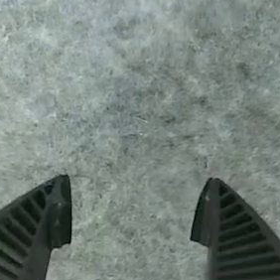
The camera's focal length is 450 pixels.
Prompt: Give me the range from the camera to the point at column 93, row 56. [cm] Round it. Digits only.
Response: 16

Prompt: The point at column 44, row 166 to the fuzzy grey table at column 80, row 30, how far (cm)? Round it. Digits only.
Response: 5

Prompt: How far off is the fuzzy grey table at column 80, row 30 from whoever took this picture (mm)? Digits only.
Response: 163

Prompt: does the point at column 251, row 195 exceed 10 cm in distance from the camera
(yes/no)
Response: yes

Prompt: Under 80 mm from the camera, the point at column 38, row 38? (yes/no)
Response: no

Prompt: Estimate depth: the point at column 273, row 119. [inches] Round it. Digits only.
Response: 7

